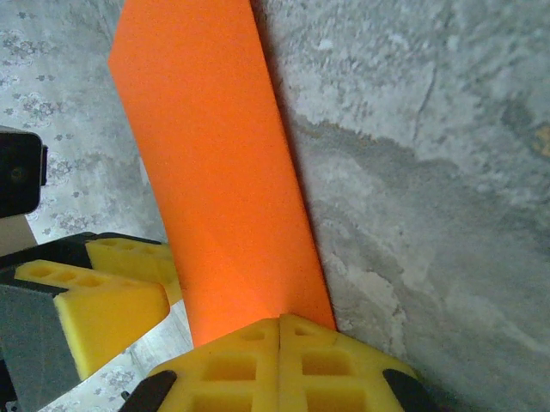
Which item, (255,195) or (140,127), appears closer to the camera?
(255,195)

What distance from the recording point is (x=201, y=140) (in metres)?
0.102

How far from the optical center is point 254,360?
0.070m

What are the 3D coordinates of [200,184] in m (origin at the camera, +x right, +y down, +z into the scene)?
(-0.025, -0.007, 0.111)

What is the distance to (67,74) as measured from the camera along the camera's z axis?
0.375 m

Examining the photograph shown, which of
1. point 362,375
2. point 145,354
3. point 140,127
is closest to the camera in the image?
point 362,375

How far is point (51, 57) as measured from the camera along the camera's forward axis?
468 mm

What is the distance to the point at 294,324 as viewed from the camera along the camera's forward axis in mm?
84

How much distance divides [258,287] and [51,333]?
0.085 m

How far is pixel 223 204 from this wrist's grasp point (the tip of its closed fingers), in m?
0.041

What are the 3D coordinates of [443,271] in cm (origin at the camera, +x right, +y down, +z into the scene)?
(2.7, 1.0, 5.3)

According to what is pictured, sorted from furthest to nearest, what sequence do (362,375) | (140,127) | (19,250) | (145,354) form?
(145,354), (19,250), (140,127), (362,375)

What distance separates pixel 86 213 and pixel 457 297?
0.743m

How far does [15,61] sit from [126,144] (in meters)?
0.598

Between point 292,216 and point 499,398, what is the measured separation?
0.164ft

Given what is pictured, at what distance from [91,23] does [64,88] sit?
284 mm

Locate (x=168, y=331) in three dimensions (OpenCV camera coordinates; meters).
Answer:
(-0.089, 0.103, 0.273)

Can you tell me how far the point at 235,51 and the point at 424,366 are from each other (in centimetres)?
7.8

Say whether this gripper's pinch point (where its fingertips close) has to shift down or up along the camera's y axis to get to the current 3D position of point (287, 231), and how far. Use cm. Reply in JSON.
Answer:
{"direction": "up", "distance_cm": 2.9}

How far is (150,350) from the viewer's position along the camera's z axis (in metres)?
0.409

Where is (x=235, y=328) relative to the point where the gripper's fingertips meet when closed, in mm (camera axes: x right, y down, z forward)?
(-16, 9, 29)

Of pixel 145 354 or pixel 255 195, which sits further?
pixel 145 354

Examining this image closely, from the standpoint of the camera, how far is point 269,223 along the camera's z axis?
8.8 cm

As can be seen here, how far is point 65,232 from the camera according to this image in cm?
64.9

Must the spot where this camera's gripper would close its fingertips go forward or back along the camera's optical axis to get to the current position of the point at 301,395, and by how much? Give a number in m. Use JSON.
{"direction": "back", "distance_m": 0.037}

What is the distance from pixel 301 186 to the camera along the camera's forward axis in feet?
0.253

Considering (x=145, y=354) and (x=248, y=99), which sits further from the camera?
(x=145, y=354)
